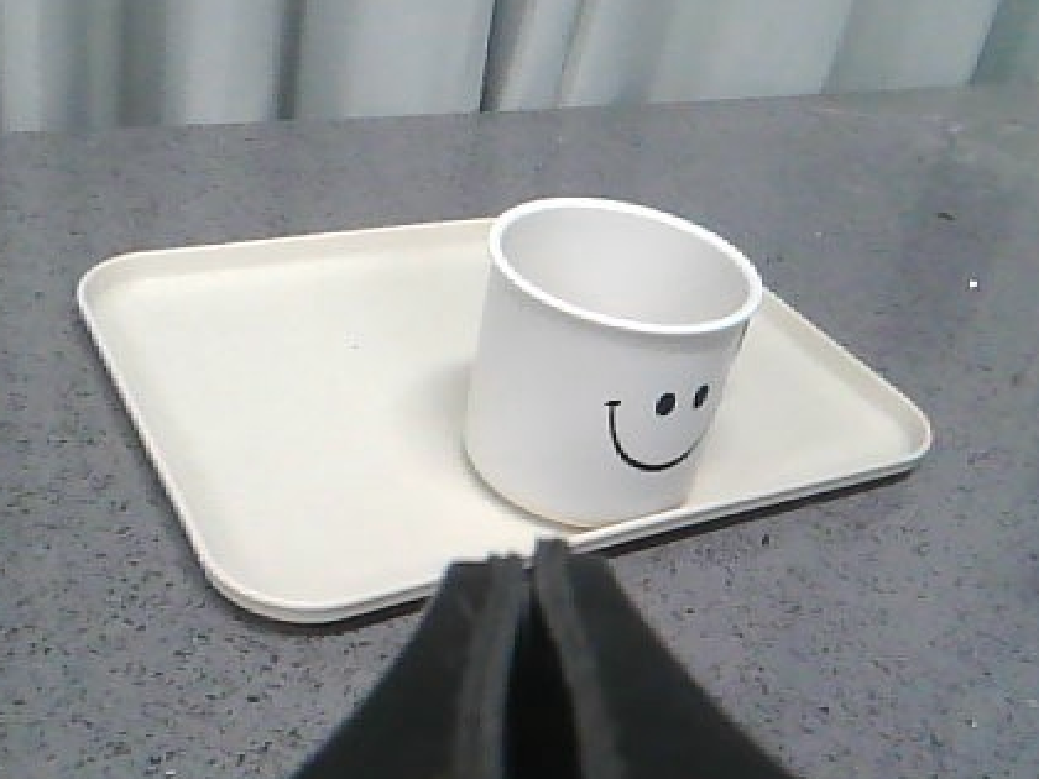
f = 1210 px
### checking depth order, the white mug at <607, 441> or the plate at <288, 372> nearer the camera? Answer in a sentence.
In this photo, of the white mug at <607, 441> and the plate at <288, 372>, the one closer to the camera is the white mug.

